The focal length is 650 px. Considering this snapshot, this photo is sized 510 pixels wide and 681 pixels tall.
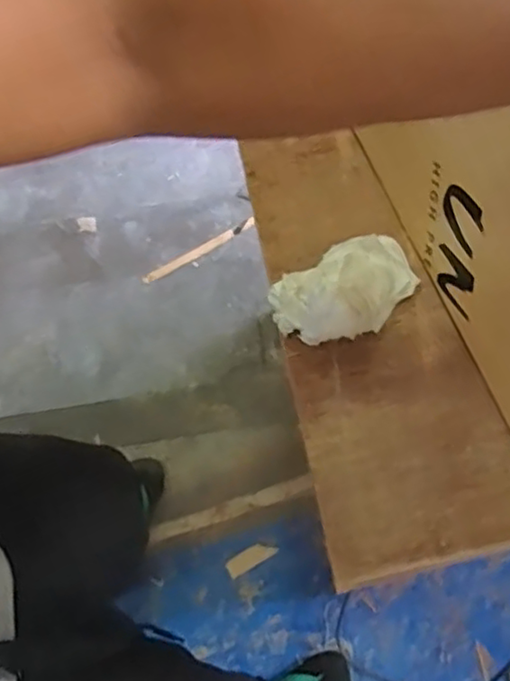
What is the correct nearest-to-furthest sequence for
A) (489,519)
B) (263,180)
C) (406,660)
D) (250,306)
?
1. (489,519)
2. (263,180)
3. (406,660)
4. (250,306)

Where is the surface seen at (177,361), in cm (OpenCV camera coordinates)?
(-16.7, 4.5, 147.9)

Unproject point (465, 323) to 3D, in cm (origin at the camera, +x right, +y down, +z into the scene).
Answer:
(19.8, -1.6, 59.0)

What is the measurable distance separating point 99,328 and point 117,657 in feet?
3.40

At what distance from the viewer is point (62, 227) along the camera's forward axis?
165.2 cm

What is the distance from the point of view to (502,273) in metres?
0.54

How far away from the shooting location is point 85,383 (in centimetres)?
146.9

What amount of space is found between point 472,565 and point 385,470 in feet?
2.76

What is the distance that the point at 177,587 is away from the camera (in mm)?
1299

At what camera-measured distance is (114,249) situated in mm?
1610

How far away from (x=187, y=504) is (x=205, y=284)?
19.57 inches

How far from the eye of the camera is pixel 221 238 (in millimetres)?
1585

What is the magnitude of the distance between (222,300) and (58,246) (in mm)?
432

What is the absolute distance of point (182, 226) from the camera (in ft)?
5.30

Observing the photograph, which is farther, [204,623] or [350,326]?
[204,623]

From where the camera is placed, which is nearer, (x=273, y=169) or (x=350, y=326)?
(x=350, y=326)

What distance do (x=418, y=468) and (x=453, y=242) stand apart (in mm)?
211

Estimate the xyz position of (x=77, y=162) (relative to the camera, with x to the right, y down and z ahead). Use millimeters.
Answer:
(-451, -459, 1732)

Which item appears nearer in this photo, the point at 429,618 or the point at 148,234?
the point at 429,618

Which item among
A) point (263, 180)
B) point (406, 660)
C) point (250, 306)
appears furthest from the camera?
point (250, 306)

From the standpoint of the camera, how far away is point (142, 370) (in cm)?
147.8

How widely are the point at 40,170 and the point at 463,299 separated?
4.634 feet

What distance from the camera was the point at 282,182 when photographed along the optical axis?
70.4cm
